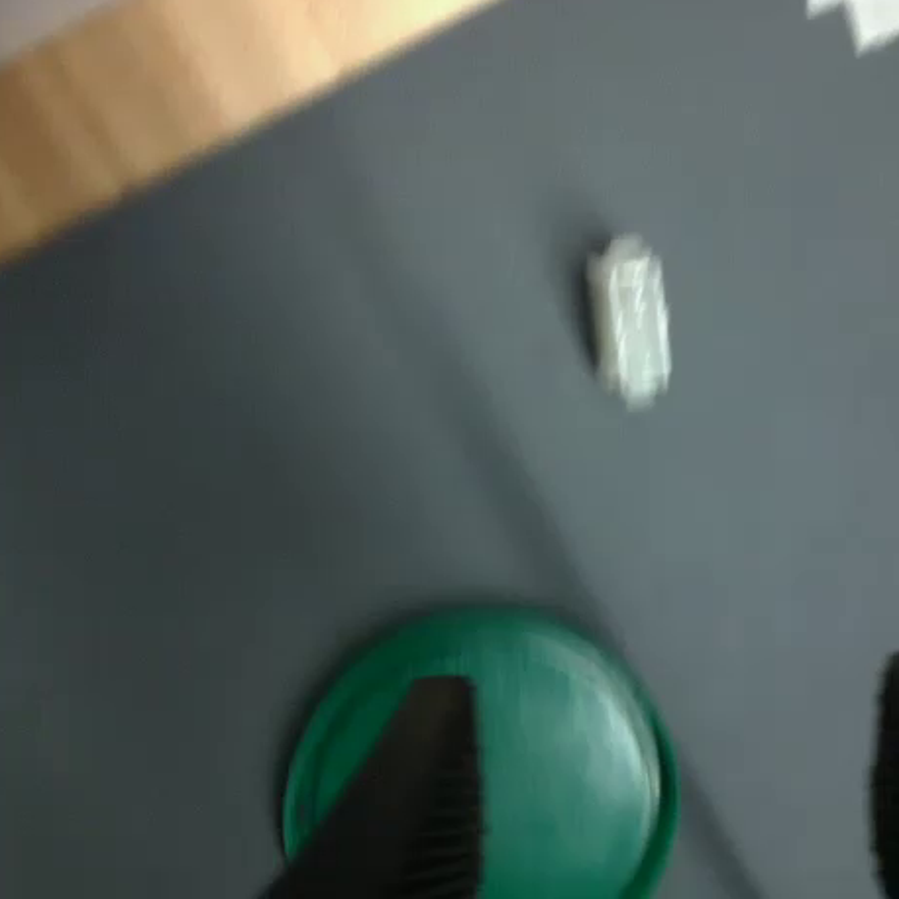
the terminal maximum length:
0.04m
direct distance the lid seen at (558, 744)–the terminal seen at (633, 322):
0.10m
